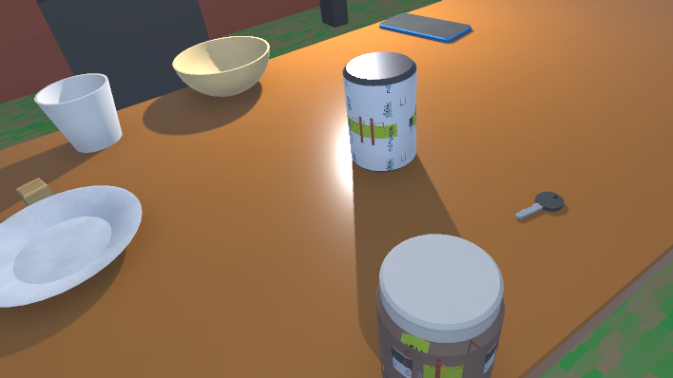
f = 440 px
If you measured from the camera, would the surface at 12,330 or the jar at pixel 438,326 be closer?
jar at pixel 438,326
If you measured from the camera, would the key at pixel 544,203 or the phone at pixel 426,28 be closer?
key
If you measured from the camera, would the cup at pixel 83,114 or the surface at 439,252 be closer?
surface at 439,252
If you measured from the camera, would the surface at 336,62 or the surface at 121,240 be closer?
surface at 121,240
From the camera, how far is the surface at 18,185? (Unit: millimeters) No need to be exact.
535
Could you check if the surface at 188,166 is closer to the camera than 400 millimetres?
nope
